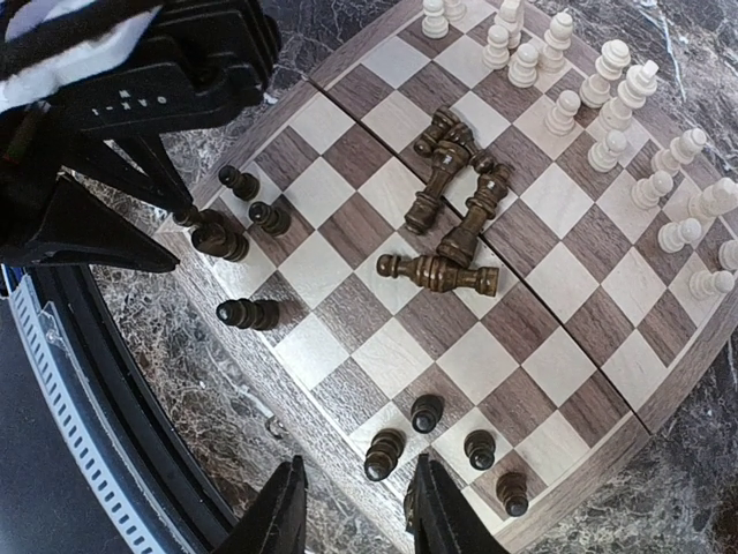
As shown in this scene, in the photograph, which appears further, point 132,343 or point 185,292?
point 132,343

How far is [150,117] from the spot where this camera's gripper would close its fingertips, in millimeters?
102

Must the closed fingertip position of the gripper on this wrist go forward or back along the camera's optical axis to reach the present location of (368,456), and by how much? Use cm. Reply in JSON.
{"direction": "forward", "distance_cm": 6.5}

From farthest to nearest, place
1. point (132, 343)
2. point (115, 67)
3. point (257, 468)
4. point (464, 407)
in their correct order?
point (132, 343), point (257, 468), point (464, 407), point (115, 67)

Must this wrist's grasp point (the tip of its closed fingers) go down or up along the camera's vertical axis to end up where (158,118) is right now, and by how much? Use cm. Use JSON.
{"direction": "up", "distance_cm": 8.8}

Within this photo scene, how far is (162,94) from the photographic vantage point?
0.069 m

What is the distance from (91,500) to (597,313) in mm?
403

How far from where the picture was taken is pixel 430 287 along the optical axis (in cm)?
18.1

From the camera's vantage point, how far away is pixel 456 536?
61 millimetres

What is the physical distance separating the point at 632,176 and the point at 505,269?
3.66 inches

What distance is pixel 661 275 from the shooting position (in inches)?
6.55

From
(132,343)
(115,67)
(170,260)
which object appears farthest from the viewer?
(132,343)

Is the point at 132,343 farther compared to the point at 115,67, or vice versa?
the point at 132,343

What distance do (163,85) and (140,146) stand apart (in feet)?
0.286

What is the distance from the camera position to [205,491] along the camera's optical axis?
0.234 m

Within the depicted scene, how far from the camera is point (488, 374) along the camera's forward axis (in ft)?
0.598

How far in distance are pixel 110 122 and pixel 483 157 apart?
6.36 inches

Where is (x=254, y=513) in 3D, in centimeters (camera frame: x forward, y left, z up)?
(6.9, 2.1, -4.8)

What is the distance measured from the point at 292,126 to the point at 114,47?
0.168m

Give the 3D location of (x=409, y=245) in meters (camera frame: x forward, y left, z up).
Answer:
(0.197, -0.026, 0.016)

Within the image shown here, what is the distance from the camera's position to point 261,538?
6.1 centimetres

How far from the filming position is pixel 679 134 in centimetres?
17.0

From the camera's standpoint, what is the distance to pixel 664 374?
6.31 inches

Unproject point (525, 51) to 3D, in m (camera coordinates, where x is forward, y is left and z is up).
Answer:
(0.168, -0.086, 0.116)

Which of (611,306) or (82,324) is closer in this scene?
(611,306)

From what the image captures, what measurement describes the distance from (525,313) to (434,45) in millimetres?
163

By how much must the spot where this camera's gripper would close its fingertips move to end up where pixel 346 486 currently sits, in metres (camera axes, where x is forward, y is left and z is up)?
(0.098, 0.007, -0.059)
